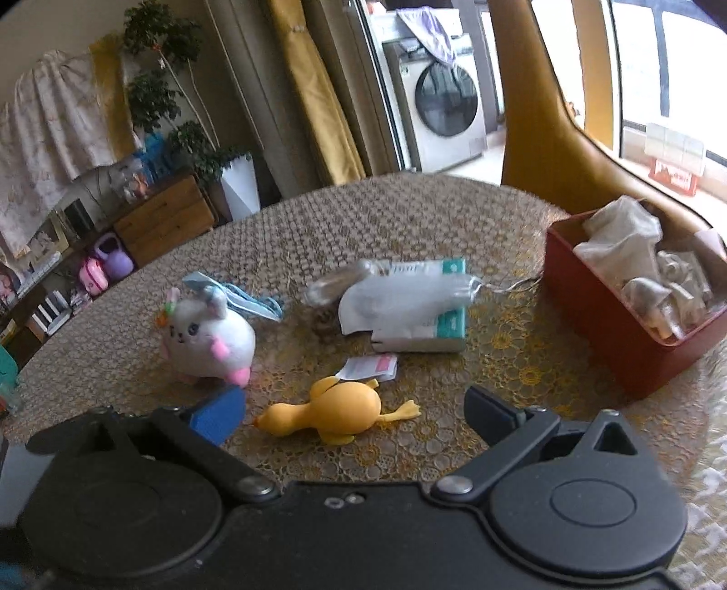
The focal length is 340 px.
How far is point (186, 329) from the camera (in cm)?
29.5
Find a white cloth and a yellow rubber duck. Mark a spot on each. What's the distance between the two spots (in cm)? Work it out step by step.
White cloth: pixel (425, 33), depth ≈ 130.6 cm
Yellow rubber duck: pixel (341, 410), depth ≈ 24.9 cm
Offset across the image ≈ 157.4 cm
Depth offset = 130.6 - 24.9 = 105.7 cm
Total distance = √(offset across the image² + depth offset²) = √(157.4² + 105.7²) = 189.6 cm
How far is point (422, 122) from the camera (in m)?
1.601
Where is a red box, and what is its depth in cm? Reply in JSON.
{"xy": [642, 361], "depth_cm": 18.4}
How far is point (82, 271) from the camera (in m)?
1.384
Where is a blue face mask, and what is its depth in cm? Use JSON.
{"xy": [241, 302], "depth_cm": 32.4}
